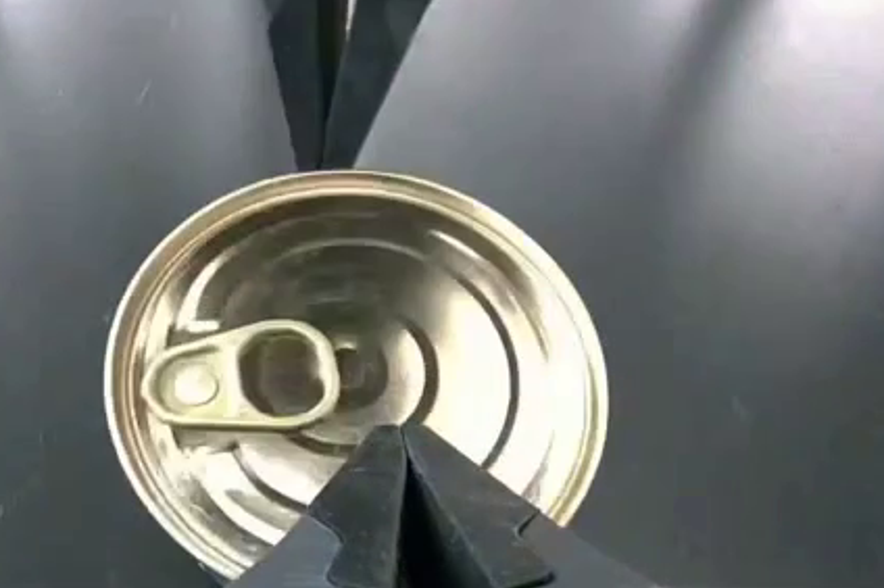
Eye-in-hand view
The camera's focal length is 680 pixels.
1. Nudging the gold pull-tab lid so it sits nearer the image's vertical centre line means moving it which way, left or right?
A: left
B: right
B
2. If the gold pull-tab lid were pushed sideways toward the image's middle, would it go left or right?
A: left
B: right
B
